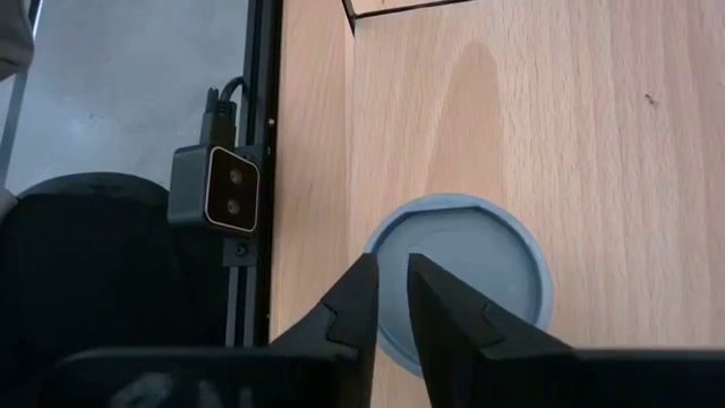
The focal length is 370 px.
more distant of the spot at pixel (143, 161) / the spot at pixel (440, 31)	The spot at pixel (143, 161)
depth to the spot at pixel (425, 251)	13.7 cm
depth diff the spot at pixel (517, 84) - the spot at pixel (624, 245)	2.5 cm
